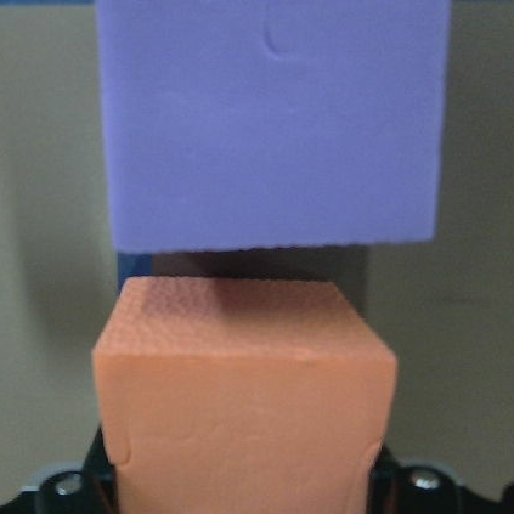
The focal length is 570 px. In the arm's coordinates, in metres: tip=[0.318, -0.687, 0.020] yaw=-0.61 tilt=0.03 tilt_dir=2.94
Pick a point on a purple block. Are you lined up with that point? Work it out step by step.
Purple block: pixel (269, 122)
Going straight down, the gripper lands at: (232, 427)
Gap right in the picture ≈ 0.005 m
Gap up in the picture ≈ 0.079 m
Picture right, in the arm's axes = (cos(yaw), sin(yaw)) = (cos(-0.61), sin(-0.61)) = (0.820, -0.573)
Picture up, in the arm's axes = (-sin(yaw), cos(yaw)) = (0.573, 0.820)
Move = gap right × picture right + gap up × picture up = 0.005 × (0.820, -0.573) + 0.079 × (0.573, 0.820) = (0.049, 0.062) m
Target = tip + move = (0.318, -0.687) + (0.049, 0.062) = (0.367, -0.625) m
Distance to move = √(0.049² + 0.062²) = 0.079 m
Lined up (within 0.02 m)? 0.079 ≥ 0.02, so no
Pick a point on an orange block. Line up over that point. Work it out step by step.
Orange block: pixel (244, 389)
Going straight down, the gripper lands at: (232, 427)
Gap right in the picture ≈ 0.001 m
Gap up in the picture ≈ 0.030 m
Picture right, in the arm's axes = (cos(yaw), sin(yaw)) = (cos(-0.61), sin(-0.61)) = (0.820, -0.573)
Picture up, in the arm's axes = (-sin(yaw), cos(yaw)) = (0.573, 0.820)
Move = gap right × picture right + gap up × picture up = 0.001 × (0.820, -0.573) + 0.030 × (0.573, 0.820) = (0.018, 0.024) m
Target = tip + move = (0.318, -0.687) + (0.018, 0.024) = (0.336, -0.663) m
Distance to move = √(0.018² + 0.024²) = 0.030 m
Lined up before the move (within 0.02 m)? 0.030 ≥ 0.02, so no
